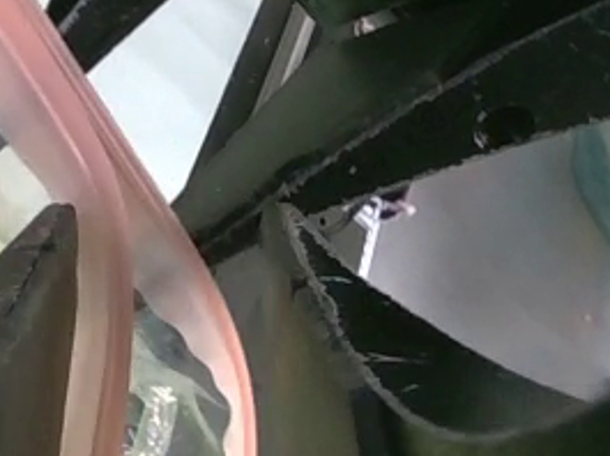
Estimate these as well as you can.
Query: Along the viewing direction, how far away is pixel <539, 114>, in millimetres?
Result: 142
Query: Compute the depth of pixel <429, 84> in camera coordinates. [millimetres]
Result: 140
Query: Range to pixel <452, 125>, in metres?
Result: 0.143
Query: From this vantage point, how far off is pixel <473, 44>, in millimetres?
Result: 140
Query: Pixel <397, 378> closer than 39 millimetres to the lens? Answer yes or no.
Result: no
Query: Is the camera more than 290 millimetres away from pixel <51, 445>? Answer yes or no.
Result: no
